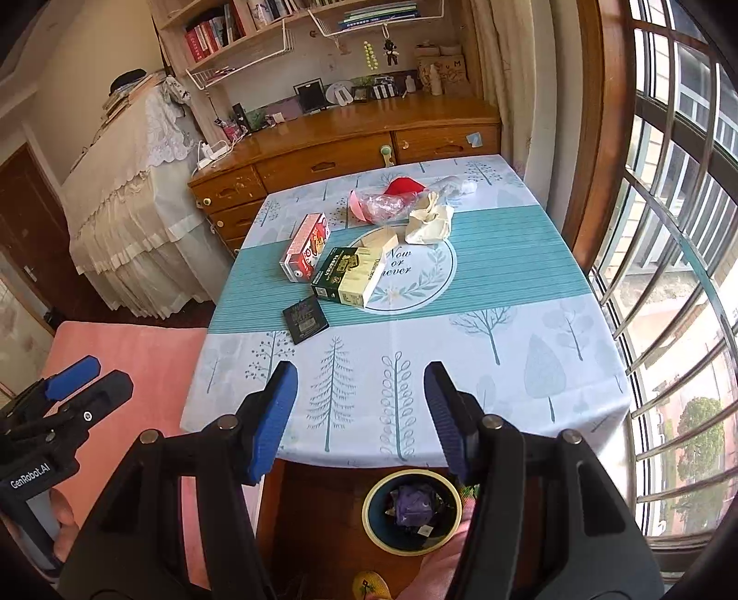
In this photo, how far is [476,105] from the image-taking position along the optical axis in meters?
0.754

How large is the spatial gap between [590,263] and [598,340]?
570 millimetres

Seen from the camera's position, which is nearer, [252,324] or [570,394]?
[570,394]

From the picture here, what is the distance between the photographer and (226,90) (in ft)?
3.519

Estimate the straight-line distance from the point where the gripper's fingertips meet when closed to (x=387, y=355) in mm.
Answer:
245

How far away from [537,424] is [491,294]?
195 mm

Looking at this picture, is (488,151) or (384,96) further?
(384,96)

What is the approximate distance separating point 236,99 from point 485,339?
1517 mm

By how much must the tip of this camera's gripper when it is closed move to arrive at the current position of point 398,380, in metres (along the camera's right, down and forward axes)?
(0.045, 0.076, 0.211)

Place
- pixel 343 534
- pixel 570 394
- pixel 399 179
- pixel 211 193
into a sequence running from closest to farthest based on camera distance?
pixel 570 394 → pixel 399 179 → pixel 343 534 → pixel 211 193

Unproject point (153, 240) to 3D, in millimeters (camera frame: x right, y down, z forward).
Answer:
(-1006, -238, 1096)

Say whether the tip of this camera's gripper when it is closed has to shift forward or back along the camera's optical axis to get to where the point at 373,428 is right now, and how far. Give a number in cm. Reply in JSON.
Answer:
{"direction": "forward", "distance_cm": 17.8}

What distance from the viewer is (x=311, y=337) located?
1.366 ft

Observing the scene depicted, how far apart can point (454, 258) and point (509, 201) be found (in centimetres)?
20.5

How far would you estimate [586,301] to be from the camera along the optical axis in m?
0.324

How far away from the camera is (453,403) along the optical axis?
8.7cm

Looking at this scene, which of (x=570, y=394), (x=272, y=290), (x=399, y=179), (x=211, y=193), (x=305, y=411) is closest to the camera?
(x=570, y=394)

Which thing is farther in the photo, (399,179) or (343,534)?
(343,534)

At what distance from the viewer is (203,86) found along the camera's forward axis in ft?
2.697

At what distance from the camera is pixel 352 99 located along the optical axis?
1050 millimetres

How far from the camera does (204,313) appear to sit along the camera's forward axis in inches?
57.61

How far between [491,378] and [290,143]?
90.7cm

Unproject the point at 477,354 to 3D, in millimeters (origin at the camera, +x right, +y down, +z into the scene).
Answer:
(147, 82, 332)

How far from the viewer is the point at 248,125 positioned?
3.832ft

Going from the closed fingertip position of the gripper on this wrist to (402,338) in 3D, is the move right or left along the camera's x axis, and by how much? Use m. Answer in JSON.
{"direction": "right", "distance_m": 0.054}

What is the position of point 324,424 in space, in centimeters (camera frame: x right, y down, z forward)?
(-4.6, 16.7, 32.4)

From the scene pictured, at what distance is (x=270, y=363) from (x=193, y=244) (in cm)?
105.0
